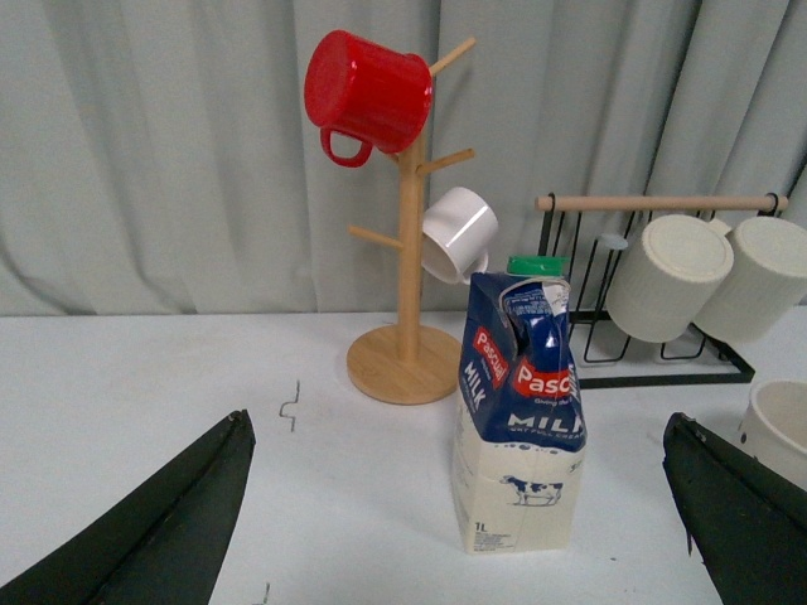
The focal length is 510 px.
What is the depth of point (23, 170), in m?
0.49
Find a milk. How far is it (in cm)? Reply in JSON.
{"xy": [521, 417], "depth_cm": 27.1}
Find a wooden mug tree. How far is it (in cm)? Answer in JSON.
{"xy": [407, 265], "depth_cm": 45.1}
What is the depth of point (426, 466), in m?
0.41
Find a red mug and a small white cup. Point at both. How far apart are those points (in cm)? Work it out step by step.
Red mug: pixel (366, 91), depth ≈ 33.3 cm
Small white cup: pixel (457, 233), depth ≈ 45.2 cm
Offset in the image plane ≈ 10.6 cm
Depth offset = 45.2 - 33.3 = 11.9 cm
Total distance = √(offset in the image plane² + depth offset²) = √(10.6² + 11.9²) = 15.9 cm
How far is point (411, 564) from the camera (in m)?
0.34
